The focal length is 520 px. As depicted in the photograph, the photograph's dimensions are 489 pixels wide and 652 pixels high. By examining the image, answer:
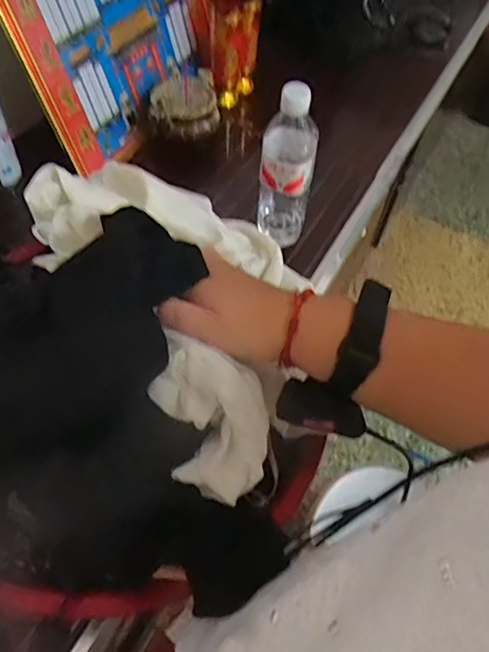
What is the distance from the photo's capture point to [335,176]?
1177 millimetres

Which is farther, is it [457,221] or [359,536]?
[457,221]

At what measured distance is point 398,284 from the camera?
6.409ft

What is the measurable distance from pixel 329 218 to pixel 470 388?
967 mm

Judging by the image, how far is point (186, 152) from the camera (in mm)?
830

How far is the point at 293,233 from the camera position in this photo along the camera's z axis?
0.756 m

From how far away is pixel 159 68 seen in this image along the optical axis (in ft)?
2.909

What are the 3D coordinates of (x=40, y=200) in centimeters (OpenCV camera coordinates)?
(-16.9, -10.4, 43.4)

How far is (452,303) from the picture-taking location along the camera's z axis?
1.905 m

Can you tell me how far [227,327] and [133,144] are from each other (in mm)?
570

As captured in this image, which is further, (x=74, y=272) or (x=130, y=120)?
(x=130, y=120)

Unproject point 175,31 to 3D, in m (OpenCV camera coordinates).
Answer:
(-0.119, -0.504, 0.897)

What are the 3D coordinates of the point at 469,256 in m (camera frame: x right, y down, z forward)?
(0.852, -0.266, 1.987)

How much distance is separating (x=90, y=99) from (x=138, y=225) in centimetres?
47.0

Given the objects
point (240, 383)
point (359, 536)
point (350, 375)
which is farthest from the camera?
point (350, 375)

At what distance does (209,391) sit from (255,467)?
2.56 inches

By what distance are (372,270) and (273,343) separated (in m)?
1.636

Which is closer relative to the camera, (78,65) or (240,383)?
(240,383)

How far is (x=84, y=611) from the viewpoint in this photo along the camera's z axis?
38.5cm

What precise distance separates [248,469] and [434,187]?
2553 mm

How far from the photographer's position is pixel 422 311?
6.351ft

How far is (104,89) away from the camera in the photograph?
0.789 meters

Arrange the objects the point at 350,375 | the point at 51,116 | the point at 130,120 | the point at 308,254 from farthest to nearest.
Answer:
1. the point at 308,254
2. the point at 130,120
3. the point at 51,116
4. the point at 350,375
